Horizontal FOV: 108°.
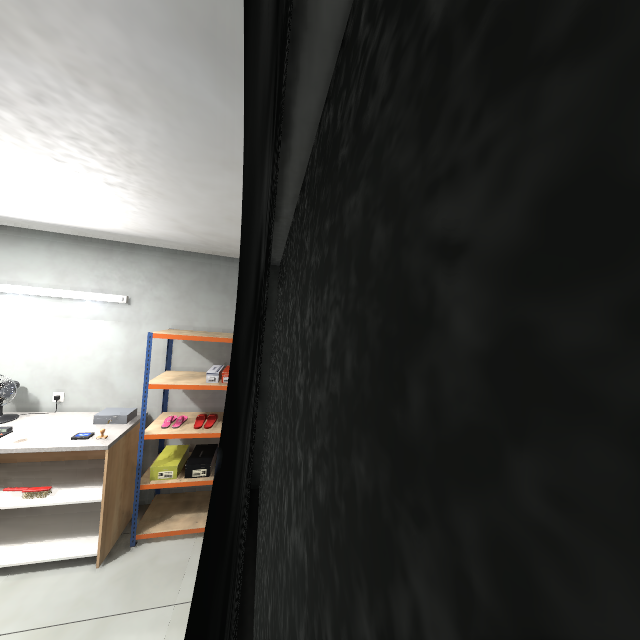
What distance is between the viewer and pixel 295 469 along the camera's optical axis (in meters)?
0.537

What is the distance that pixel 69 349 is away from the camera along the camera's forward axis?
215.1 cm

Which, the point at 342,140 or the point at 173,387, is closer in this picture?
the point at 342,140

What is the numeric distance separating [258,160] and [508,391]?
0.382 ft

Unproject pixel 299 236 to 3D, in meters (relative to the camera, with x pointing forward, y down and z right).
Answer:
(0.885, -0.321, -0.079)

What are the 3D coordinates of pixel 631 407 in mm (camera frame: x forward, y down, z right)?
(62, 24, 84)

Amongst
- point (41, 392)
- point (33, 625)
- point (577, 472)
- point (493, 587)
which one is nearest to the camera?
point (577, 472)

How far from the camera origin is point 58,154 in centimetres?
91.4

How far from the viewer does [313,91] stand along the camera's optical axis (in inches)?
22.12

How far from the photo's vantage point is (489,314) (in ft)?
0.341

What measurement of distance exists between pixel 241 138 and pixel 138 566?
9.640 feet

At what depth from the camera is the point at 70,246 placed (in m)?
2.127

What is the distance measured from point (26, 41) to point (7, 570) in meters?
3.166

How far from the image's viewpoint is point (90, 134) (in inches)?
30.85

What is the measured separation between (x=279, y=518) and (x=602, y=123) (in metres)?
0.983

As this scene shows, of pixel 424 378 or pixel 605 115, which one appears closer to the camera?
pixel 605 115

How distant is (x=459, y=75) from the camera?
0.135 m

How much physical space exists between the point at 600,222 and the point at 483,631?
16.0cm

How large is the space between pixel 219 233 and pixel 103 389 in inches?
76.68

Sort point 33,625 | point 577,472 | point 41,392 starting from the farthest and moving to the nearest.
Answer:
point 41,392
point 33,625
point 577,472

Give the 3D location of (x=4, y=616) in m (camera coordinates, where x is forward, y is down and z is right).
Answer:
(1.446, 1.860, -1.980)

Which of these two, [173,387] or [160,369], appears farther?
[160,369]

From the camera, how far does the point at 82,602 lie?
5.073 feet
